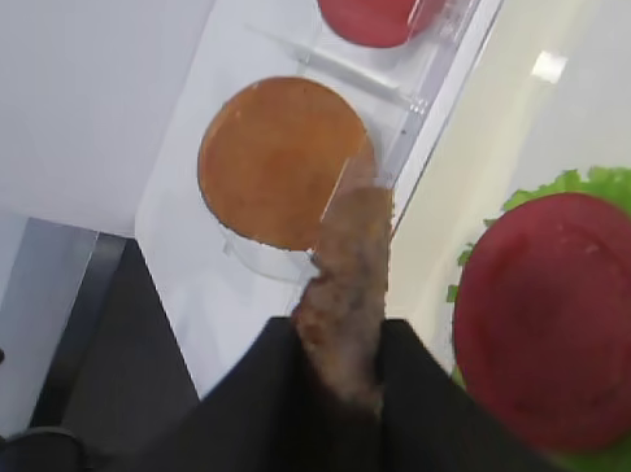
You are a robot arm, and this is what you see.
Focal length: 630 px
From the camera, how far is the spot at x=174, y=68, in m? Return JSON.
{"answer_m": 0.711}
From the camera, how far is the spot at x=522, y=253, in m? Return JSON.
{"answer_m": 0.216}
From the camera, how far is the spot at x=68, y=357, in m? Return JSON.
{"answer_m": 0.852}
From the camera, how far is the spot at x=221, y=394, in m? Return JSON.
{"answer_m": 0.088}
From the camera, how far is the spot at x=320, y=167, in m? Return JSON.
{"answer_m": 0.335}
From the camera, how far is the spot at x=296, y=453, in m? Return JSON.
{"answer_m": 0.107}
